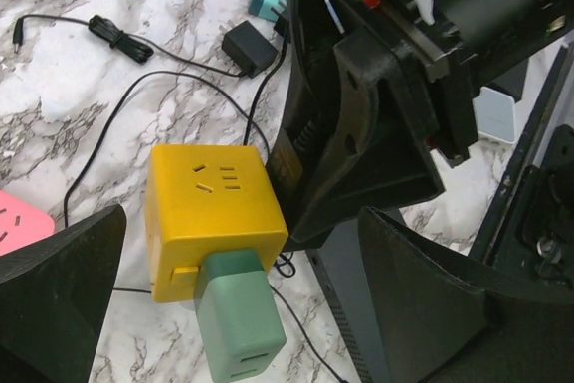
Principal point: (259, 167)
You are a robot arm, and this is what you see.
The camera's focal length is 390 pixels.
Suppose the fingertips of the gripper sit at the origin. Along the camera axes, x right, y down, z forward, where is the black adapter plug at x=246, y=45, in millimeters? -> [-6, -143, 249]
